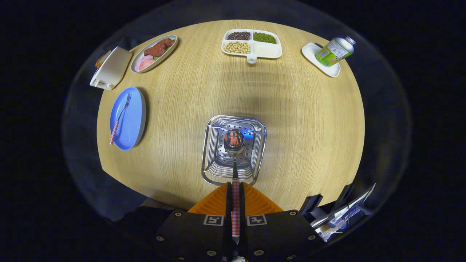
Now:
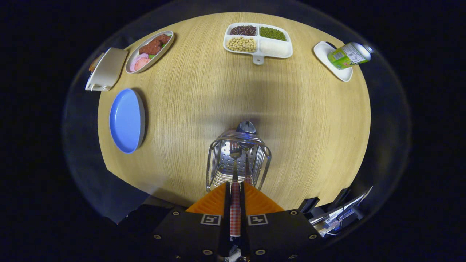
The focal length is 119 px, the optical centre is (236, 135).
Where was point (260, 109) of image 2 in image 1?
[254, 106]
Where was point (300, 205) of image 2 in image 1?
[302, 204]
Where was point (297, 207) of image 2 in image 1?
[298, 207]
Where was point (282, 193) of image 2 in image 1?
[281, 193]
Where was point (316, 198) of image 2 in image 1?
[319, 196]
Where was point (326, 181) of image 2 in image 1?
[326, 176]
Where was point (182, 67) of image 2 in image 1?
[183, 68]
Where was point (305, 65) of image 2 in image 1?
[295, 65]
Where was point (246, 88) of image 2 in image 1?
[241, 86]
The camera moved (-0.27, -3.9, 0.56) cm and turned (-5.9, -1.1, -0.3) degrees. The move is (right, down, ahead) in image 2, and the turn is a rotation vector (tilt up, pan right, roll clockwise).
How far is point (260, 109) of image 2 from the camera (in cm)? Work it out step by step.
Match in image 1: (254, 106)
Lens distortion: too large to triangulate
Depth by eye: about 21.2 cm
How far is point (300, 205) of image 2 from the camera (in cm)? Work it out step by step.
Match in image 1: (302, 204)
Lens distortion: too large to triangulate
Depth by eye: about 24.3 cm
